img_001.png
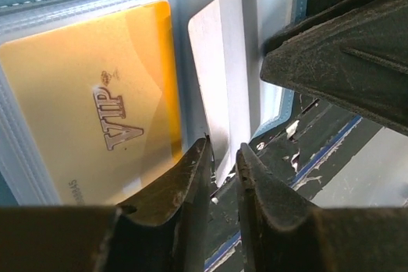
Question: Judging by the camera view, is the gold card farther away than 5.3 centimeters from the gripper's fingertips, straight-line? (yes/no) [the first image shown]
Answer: Yes.

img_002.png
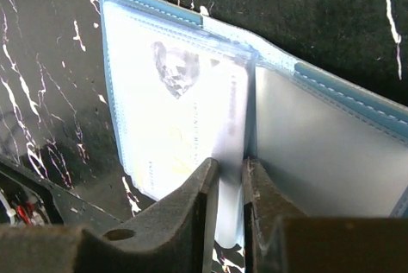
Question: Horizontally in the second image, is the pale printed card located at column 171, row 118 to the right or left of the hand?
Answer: Left.

